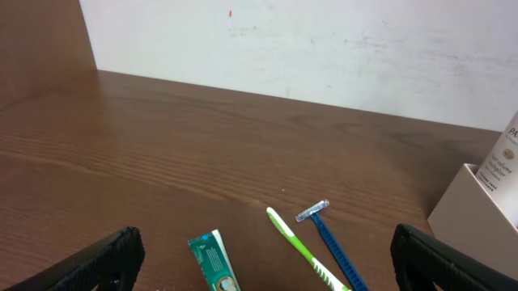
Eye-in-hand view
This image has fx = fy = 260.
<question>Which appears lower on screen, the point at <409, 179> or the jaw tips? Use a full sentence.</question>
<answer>In the camera image, the jaw tips appear lower than the point at <409, 179>.</answer>
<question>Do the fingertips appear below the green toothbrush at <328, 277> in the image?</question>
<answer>No.</answer>
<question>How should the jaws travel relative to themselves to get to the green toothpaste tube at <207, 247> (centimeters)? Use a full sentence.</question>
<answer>To bring the fingertips to the green toothpaste tube at <207, 247>, the gripper must move 5.3 cm to the left, 13.5 cm down and 12.0 cm forward.</answer>
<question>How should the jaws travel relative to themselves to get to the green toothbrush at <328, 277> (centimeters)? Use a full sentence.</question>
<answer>To bring the fingertips to the green toothbrush at <328, 277>, the gripper must move 6.4 cm to the right, 14.7 cm down and 9.6 cm forward.</answer>
